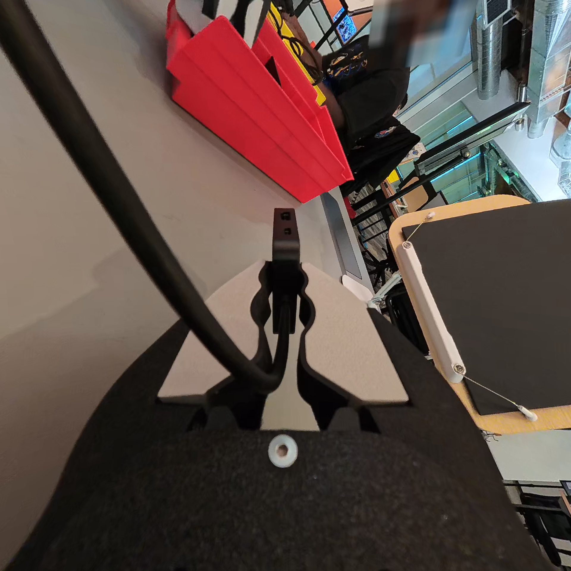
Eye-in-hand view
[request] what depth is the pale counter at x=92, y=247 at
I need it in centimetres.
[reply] 15.7 centimetres
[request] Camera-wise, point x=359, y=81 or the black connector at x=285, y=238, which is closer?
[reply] the black connector at x=285, y=238
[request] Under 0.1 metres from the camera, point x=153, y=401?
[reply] yes
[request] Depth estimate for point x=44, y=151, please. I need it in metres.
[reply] 0.156 metres
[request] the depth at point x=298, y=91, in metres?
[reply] 0.465 metres
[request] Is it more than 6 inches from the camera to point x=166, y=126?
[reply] yes
